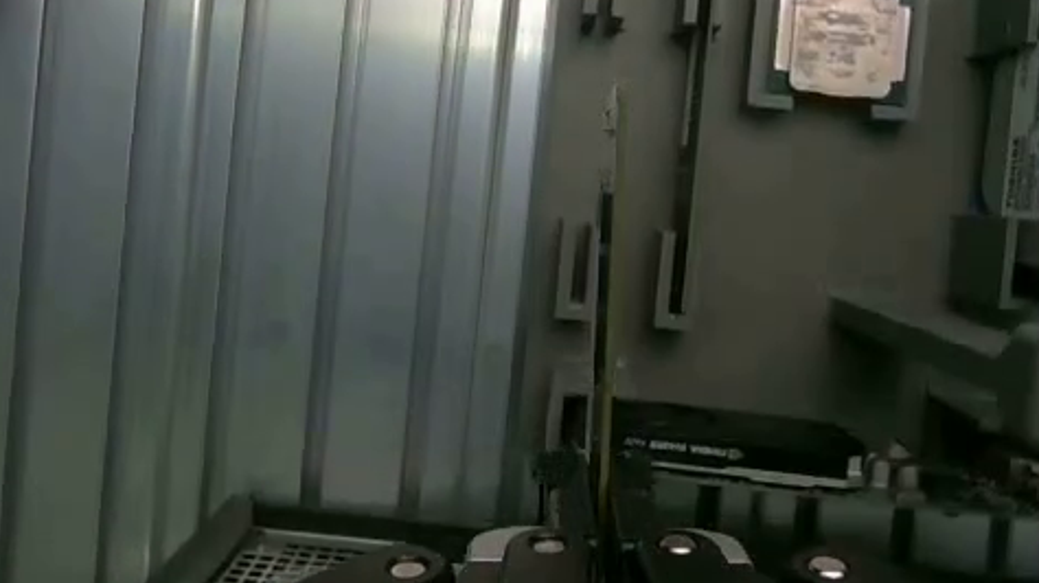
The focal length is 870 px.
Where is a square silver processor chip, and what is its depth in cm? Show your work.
Position in the image: (845, 27)
Edge pixels: (777, 38), (908, 38)
Size in the image = 908 − 777 = 131 px
Actual size ≈ 5.0 cm
Distance = focal length × actual size ÷ size in the image = 870 × 5.0 ÷ 131 = 33.2 cm
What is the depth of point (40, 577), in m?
0.337
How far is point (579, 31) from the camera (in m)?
0.334
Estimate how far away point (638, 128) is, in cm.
33.4
